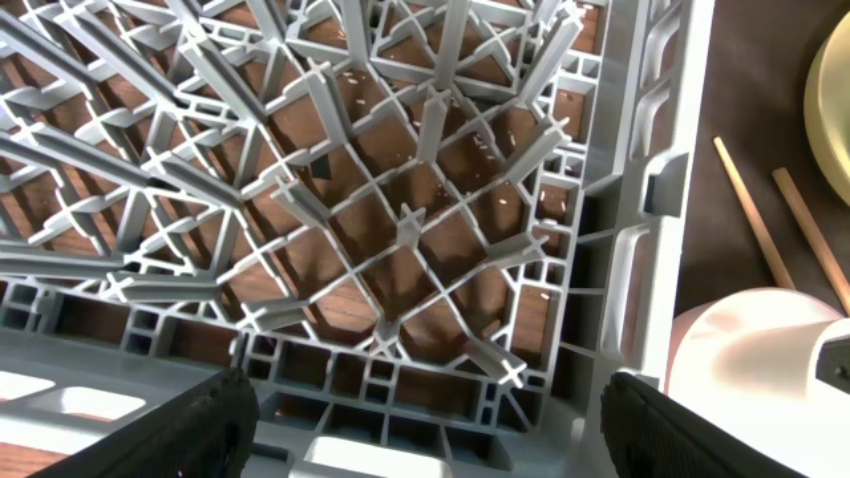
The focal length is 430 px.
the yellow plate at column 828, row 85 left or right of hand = right
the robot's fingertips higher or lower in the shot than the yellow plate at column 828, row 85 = lower
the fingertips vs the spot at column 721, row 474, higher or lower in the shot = higher
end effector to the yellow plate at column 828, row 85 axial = 219 mm
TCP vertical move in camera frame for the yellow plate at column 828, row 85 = up
